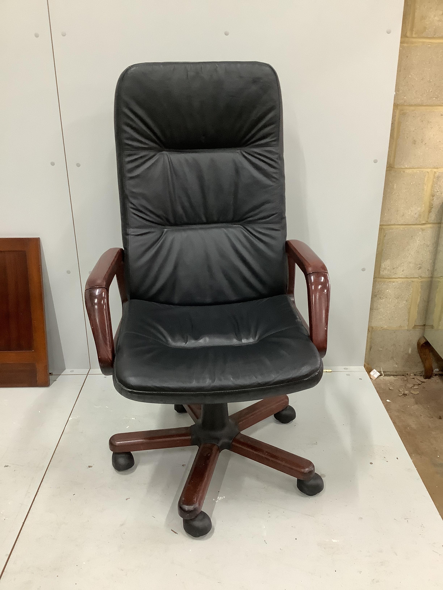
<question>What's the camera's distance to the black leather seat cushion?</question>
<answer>Approximately 1.62 m.</answer>
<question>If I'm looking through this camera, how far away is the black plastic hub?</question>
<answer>Approximately 1.80 m.</answer>
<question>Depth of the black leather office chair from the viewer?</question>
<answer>Approximately 1.87 m.</answer>
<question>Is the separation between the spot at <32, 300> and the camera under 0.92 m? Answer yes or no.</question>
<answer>No.</answer>
